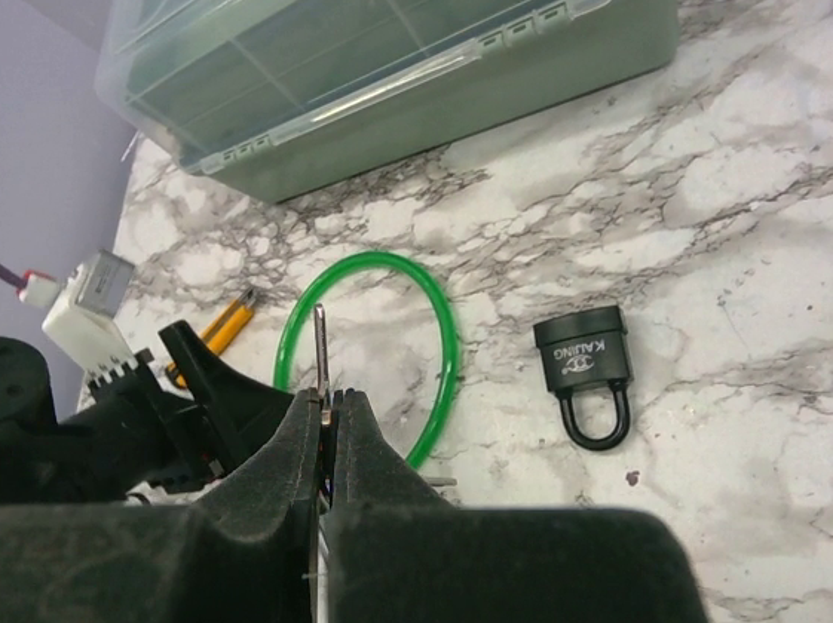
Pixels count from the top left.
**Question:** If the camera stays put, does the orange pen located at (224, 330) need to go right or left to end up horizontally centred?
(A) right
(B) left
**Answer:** A

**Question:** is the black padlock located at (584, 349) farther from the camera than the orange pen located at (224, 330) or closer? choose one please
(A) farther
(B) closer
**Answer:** B

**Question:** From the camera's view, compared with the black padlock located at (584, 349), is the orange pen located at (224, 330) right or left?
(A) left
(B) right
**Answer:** A

